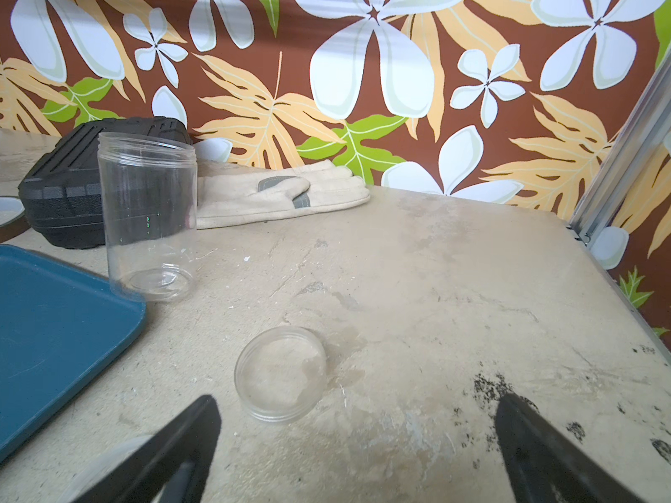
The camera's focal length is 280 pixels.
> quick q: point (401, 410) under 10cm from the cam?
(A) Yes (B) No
B
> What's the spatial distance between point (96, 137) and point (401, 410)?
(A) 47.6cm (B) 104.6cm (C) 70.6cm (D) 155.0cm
A
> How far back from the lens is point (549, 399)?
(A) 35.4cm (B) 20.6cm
B
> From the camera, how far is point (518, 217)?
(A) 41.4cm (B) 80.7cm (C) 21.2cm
A
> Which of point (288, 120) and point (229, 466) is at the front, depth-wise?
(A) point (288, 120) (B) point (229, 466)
B
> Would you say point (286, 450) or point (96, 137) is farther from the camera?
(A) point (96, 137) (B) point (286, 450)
A
